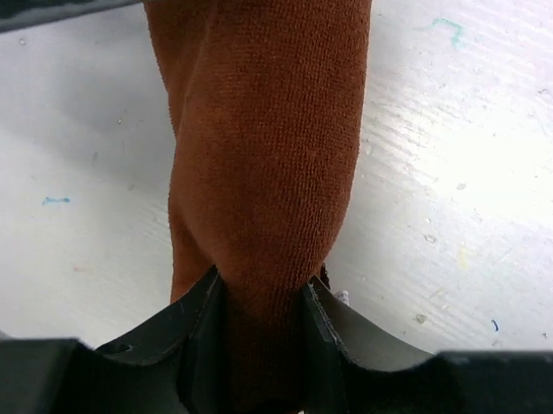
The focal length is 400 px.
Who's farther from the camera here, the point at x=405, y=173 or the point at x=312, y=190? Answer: The point at x=405, y=173.
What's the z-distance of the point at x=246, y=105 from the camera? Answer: 11.6 cm.
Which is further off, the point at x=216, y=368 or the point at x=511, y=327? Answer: The point at x=511, y=327.
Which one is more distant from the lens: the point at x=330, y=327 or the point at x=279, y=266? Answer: The point at x=279, y=266.
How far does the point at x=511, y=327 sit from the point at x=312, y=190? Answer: 11.8 cm.
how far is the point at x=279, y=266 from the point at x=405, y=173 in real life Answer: 8.4 cm.
